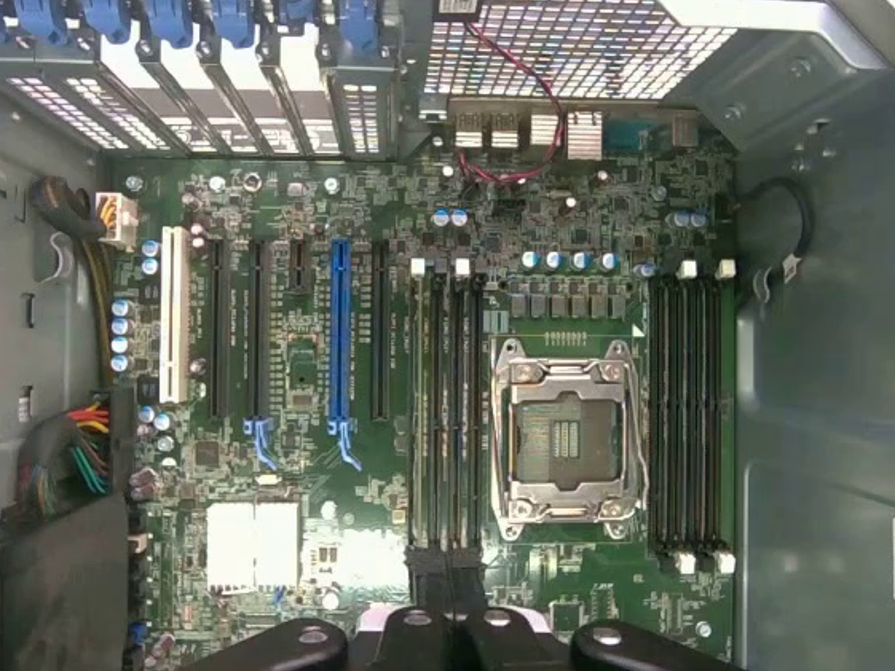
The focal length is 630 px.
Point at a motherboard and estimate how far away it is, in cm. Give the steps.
Position in the image: (388, 364)
Edge pixels: (139, 418), (732, 397)
Apparent span = √((732 − 139)² + (418 − 397)²) = 593 px
Real span ≈ 30.3 cm
Depth = focal length × real span ÷ apparent span = 630 × 30.3 ÷ 593 = 32.2 cm
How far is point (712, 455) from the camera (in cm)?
32.5
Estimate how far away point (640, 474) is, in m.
0.32
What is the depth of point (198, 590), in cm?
31.6
